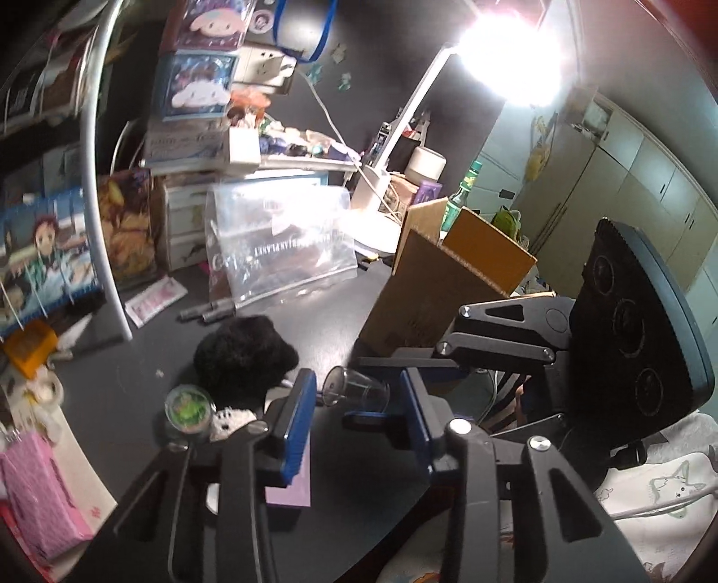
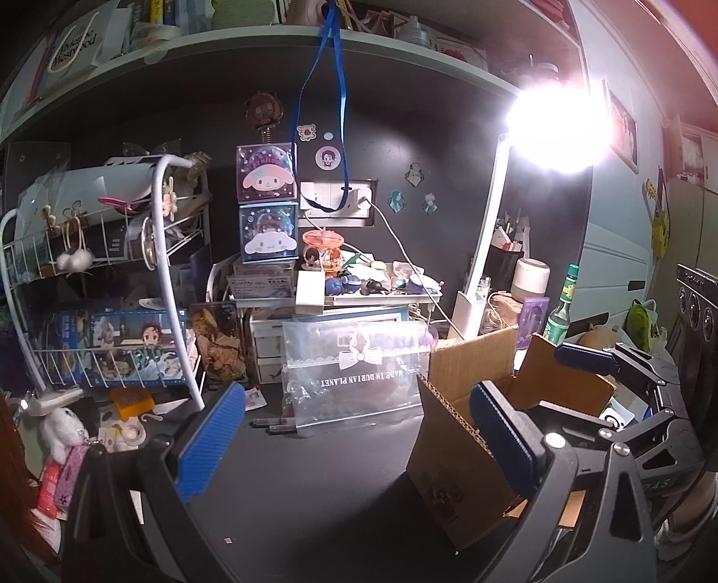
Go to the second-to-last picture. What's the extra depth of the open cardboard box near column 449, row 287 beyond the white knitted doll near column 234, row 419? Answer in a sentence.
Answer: Measured from the camera, the open cardboard box near column 449, row 287 sits behind the white knitted doll near column 234, row 419 by 3.9 centimetres.
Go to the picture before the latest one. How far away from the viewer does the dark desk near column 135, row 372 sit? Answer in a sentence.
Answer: From the lens, the dark desk near column 135, row 372 is about 21.2 centimetres away.
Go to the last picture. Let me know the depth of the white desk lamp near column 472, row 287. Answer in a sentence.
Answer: The estimated depth of the white desk lamp near column 472, row 287 from the camera is 50.7 centimetres.
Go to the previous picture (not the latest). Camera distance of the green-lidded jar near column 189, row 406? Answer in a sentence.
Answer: The scene depth at the green-lidded jar near column 189, row 406 is 19.8 centimetres.
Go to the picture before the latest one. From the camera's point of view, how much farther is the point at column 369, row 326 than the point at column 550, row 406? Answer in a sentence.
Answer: The depth gap between the point at column 550, row 406 and the farther point at column 369, row 326 is 23.1 centimetres.
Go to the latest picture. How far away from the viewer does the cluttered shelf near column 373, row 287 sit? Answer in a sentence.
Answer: The cluttered shelf near column 373, row 287 sits 43.6 centimetres from the camera.
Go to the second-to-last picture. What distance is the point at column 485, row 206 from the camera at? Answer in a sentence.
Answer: The depth of the point at column 485, row 206 is 125.6 centimetres.
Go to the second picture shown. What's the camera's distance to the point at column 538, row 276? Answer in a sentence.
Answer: The point at column 538, row 276 sits 53.0 centimetres from the camera.
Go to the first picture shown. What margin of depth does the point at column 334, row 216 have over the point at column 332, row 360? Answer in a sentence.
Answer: The depth of the point at column 334, row 216 exceeds that of the point at column 332, row 360 by 8.7 centimetres.
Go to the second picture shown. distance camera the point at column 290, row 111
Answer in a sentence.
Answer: The estimated depth of the point at column 290, row 111 from the camera is 42.1 centimetres.
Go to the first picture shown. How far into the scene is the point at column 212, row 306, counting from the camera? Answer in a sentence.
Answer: The point at column 212, row 306 sits 30.4 centimetres from the camera.
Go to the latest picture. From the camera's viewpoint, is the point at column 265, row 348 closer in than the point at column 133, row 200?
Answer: No.
